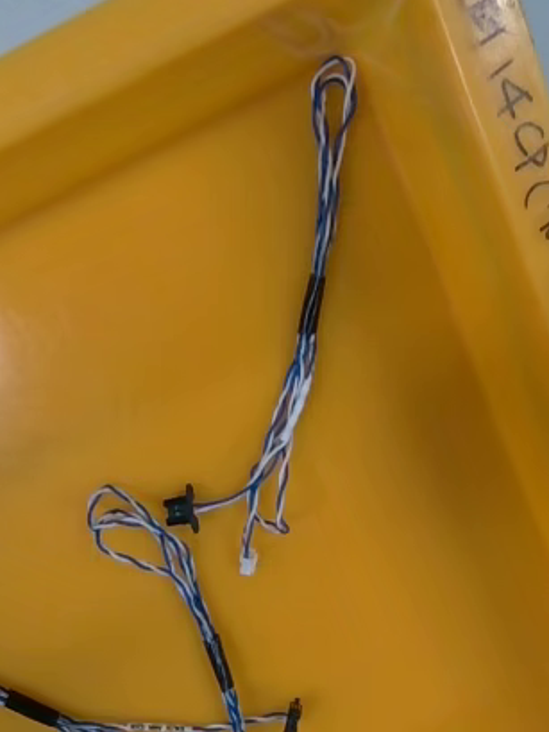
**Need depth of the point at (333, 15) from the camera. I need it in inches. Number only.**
6.5

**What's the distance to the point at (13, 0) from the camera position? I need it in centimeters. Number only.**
20.7

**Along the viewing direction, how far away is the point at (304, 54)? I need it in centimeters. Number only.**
19.1

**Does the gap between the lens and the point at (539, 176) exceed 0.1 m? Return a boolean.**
true

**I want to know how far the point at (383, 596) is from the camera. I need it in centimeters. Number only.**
23.8

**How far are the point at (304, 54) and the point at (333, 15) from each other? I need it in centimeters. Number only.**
2.5

